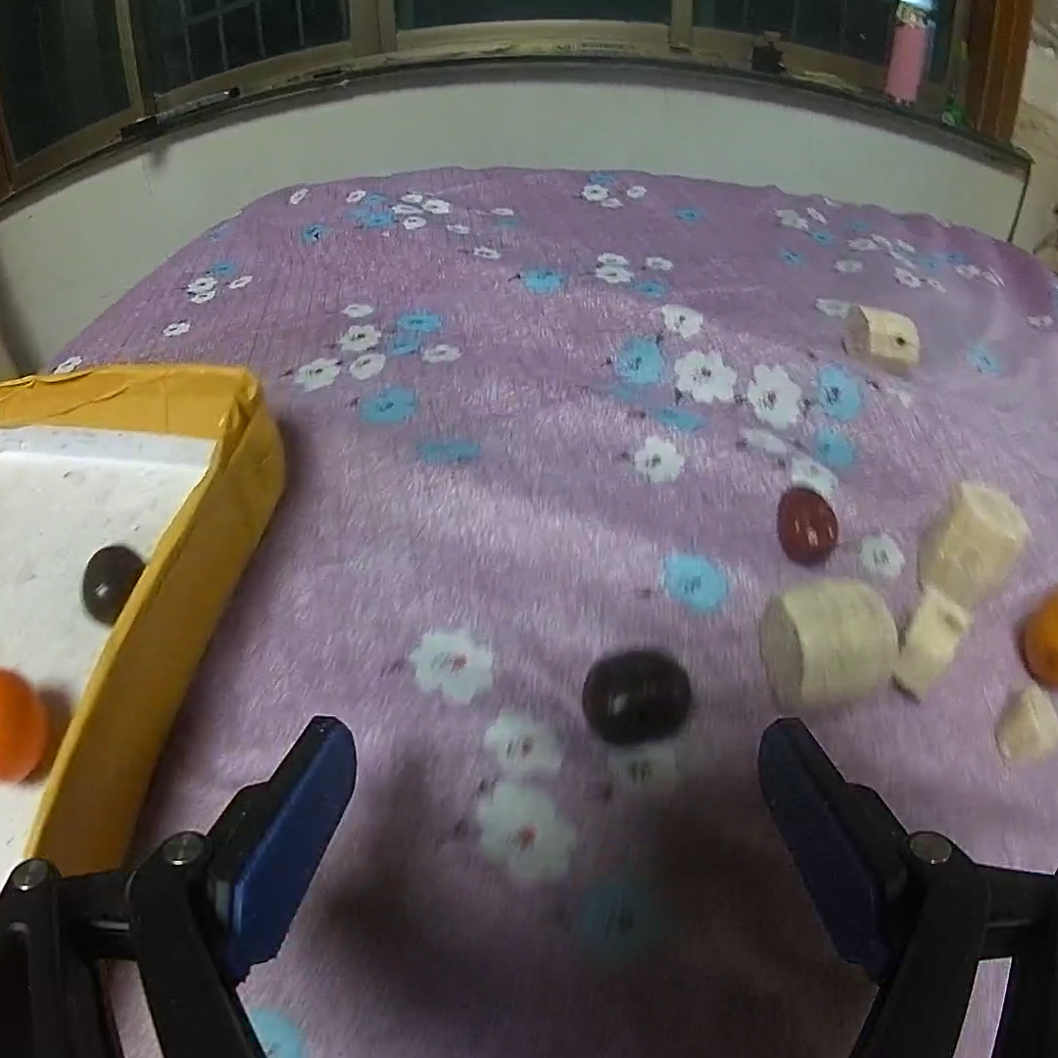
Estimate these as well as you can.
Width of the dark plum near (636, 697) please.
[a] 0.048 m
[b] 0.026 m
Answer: [b] 0.026 m
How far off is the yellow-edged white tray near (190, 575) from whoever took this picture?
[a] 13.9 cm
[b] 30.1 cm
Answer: [a] 13.9 cm
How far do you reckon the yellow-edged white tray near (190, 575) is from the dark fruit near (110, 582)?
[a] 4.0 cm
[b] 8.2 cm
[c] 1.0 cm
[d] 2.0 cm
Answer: [a] 4.0 cm
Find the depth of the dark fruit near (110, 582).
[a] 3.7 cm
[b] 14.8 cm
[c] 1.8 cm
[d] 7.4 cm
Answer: [b] 14.8 cm
